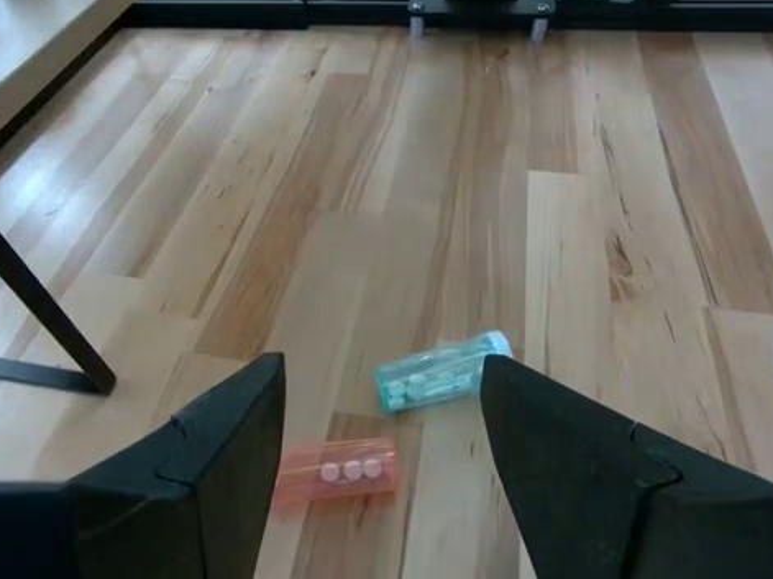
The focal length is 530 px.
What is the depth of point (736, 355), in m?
0.253
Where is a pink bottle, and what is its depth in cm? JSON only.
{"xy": [338, 471], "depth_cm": 22.7}
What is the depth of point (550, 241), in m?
0.309
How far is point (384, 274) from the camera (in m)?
0.304
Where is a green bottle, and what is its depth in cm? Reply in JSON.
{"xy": [440, 369], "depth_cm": 24.4}
